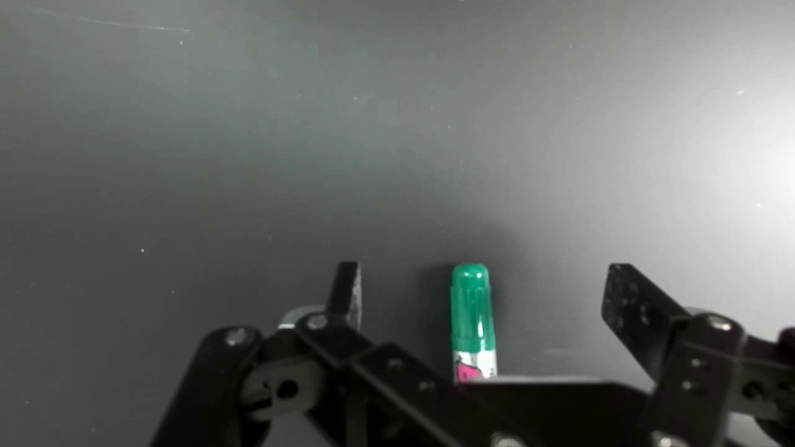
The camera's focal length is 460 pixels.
Query: Quick one: is the ribbed green cap at x=470, y=290 under 0.04 m wide?
[a] No [b] Yes
Result: b
Query: what depth is the ribbed green cap at x=470, y=290 at
[a] 0.05 m [b] 0.02 m [c] 0.09 m [d] 0.18 m
Result: d
